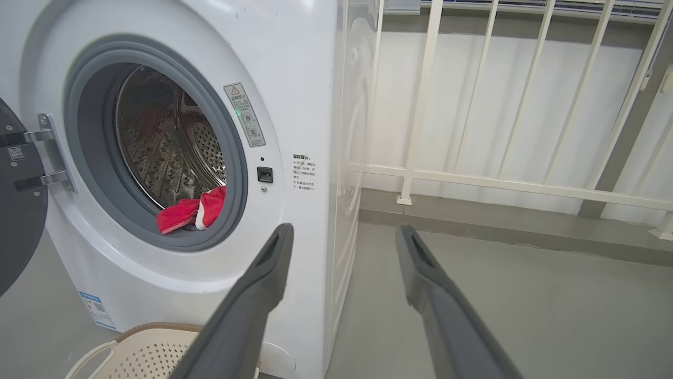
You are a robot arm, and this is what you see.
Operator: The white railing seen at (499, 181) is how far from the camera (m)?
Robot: Around 1.151 m
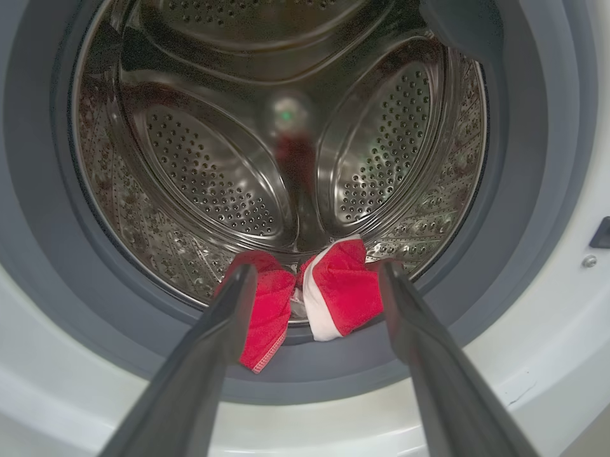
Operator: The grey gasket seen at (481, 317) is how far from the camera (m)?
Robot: Around 0.206 m
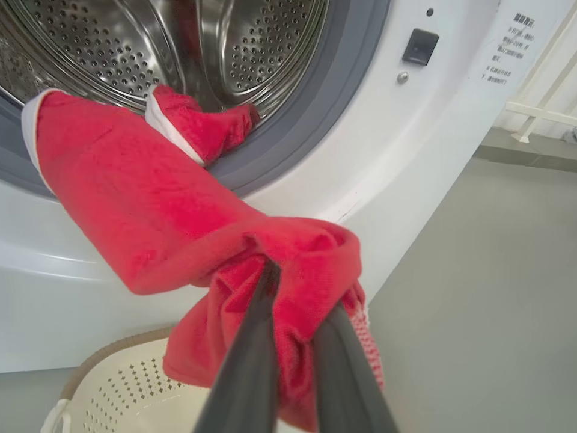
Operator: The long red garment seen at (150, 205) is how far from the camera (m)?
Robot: Around 0.162 m
